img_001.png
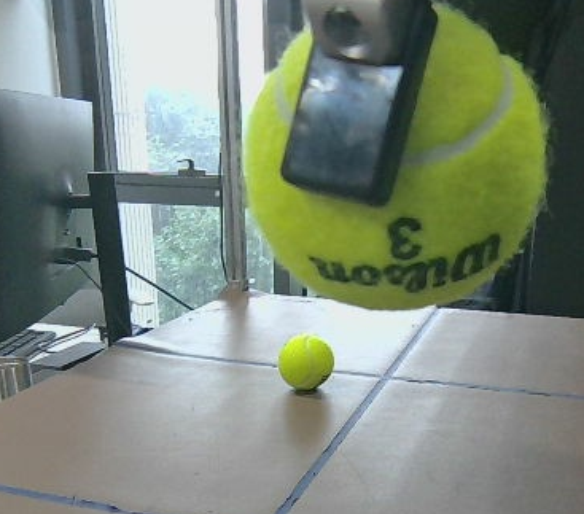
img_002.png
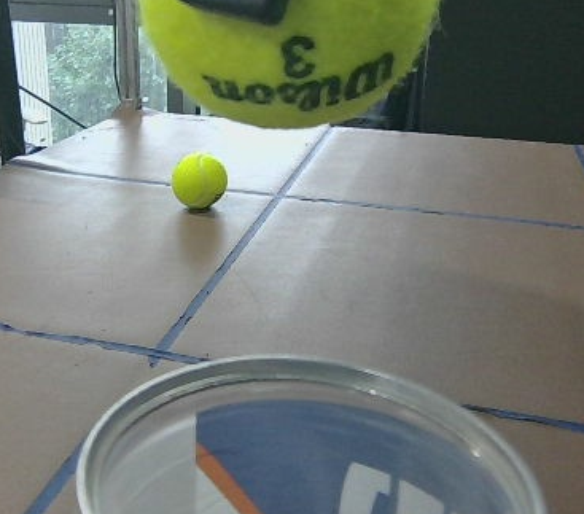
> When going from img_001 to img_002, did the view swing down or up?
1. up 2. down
2.
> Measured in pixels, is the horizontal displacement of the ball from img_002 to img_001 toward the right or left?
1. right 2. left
1.
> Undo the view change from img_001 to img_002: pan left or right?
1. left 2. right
1.
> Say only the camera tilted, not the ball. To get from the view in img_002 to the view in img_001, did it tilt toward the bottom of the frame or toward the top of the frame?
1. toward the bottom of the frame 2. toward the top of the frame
2.
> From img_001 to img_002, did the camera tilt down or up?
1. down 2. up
1.
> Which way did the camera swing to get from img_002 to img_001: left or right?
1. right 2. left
2.
